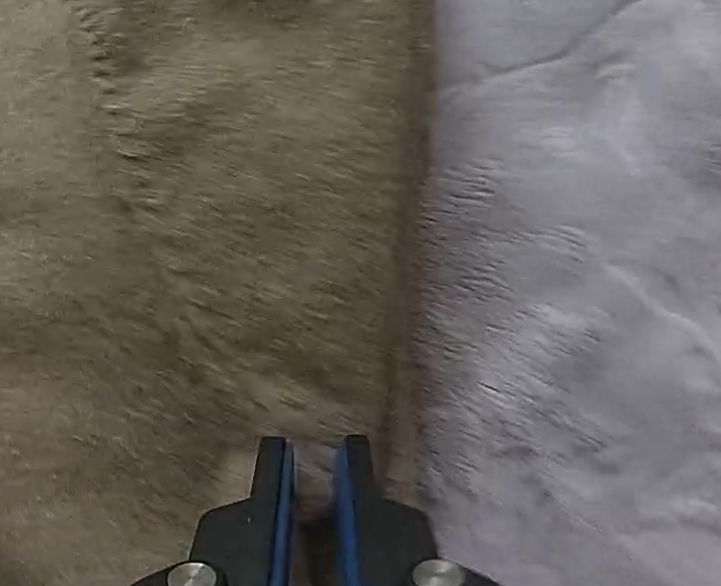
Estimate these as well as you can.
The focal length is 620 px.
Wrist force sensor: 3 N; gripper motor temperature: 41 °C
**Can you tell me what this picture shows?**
A gripper with two dark, blue-lined fingers is held over soft, plush fabric that is brown on the left and pale grey on the right.

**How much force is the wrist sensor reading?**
3 N

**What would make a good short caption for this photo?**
Gripper over two-toned plush fabric

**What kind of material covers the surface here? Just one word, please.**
Fabric

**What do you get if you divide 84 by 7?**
12

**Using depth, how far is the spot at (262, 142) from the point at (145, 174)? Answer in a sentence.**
Going straight from the spot at (262, 142) to the point at (145, 174) covers 28 mm.

